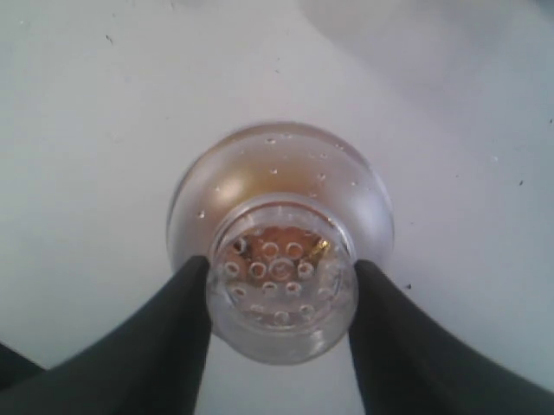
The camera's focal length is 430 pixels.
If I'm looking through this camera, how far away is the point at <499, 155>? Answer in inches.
13.1 in
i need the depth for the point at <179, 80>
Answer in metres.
0.319 m
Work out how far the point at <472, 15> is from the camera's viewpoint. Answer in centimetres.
33.7 cm
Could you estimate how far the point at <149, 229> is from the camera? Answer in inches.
12.3 in
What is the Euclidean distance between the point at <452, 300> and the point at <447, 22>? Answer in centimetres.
21.5 cm
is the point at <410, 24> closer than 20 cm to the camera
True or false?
False
